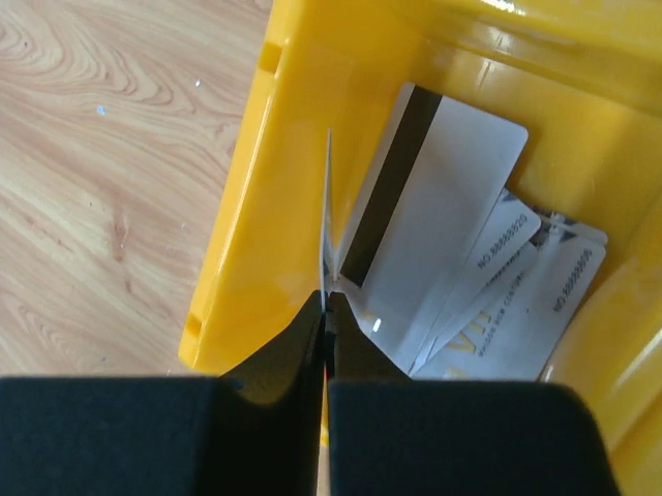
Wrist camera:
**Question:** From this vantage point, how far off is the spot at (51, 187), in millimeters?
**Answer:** The spot at (51, 187) sits about 317 millimeters away.

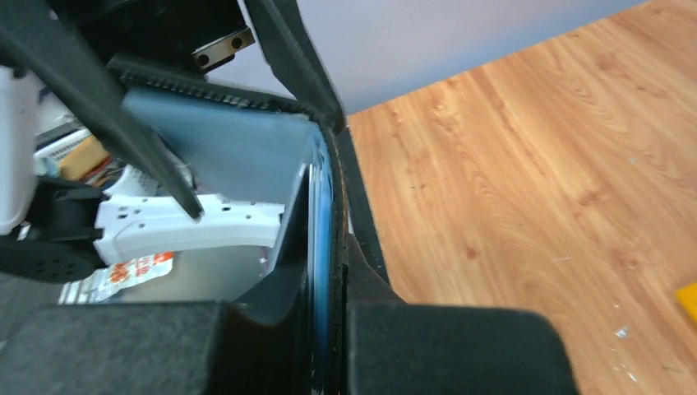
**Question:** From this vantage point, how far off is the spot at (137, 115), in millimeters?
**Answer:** The spot at (137, 115) sits about 121 millimeters away.

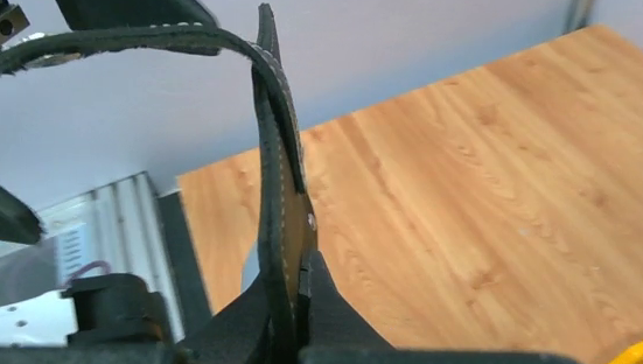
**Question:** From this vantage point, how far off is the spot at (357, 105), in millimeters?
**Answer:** The spot at (357, 105) sits about 774 millimeters away.

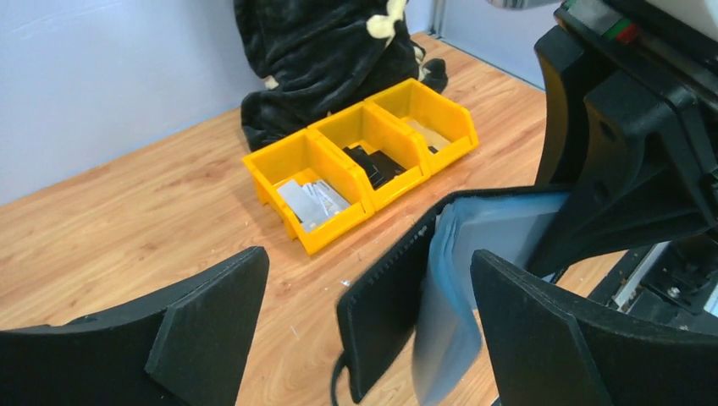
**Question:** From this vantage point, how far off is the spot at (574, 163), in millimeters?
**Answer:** The spot at (574, 163) sits about 151 millimeters away.

